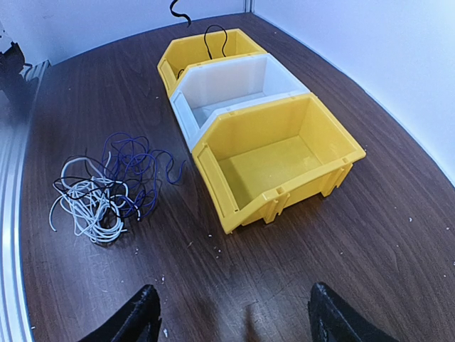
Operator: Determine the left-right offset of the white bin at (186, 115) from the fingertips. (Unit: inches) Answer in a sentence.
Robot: For the fingers to line up with the white bin at (186, 115), the hand should shift 2.6 inches left.
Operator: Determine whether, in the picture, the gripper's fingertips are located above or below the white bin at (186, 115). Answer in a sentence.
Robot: The gripper's fingertips appear below the white bin at (186, 115) in the picture.
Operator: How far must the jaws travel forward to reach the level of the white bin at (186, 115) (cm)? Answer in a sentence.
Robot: The remaining forward travel before the fingers are even with the white bin at (186, 115) is 27.7 centimeters.
